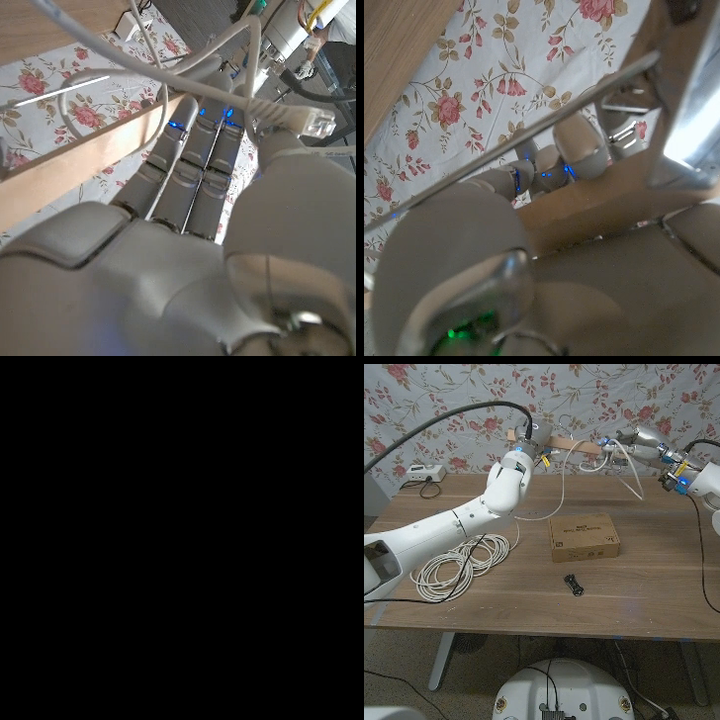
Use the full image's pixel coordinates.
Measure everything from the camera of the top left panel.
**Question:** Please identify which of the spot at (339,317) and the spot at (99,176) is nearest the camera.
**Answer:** spot at (339,317)

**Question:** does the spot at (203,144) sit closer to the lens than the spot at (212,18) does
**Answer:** yes

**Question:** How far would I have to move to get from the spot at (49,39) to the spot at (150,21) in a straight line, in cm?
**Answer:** 43.7

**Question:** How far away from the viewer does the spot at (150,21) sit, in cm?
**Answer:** 86.4

